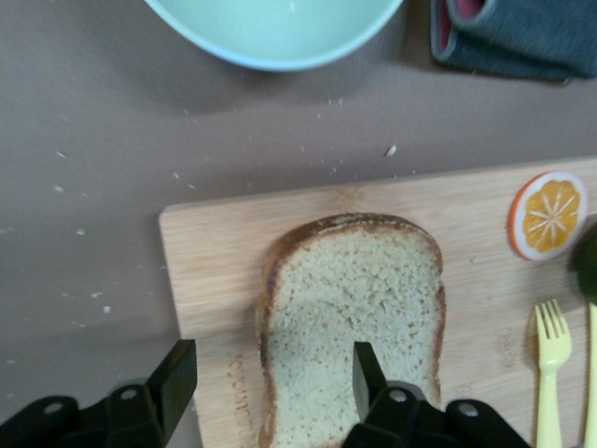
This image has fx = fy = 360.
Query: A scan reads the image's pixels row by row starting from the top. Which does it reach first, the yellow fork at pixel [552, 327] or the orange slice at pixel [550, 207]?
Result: The orange slice.
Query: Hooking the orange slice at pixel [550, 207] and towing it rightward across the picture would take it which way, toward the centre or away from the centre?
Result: Away from the centre.
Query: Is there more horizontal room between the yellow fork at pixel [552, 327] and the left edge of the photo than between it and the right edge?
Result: Yes.
